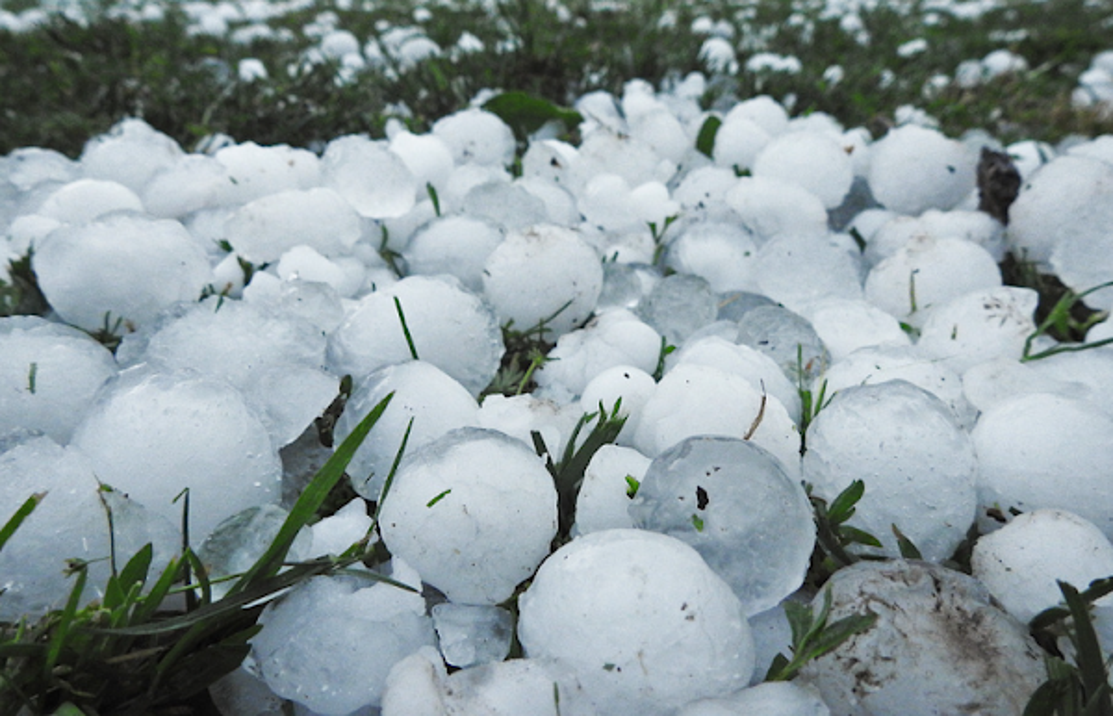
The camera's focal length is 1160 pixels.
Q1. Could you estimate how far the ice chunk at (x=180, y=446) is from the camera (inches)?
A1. 6.8 inches

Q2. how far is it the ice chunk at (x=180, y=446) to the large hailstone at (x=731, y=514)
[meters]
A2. 0.082 meters

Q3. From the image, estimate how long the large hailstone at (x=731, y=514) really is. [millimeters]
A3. 27 millimeters

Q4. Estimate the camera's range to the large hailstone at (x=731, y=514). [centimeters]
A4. 16.5 centimeters

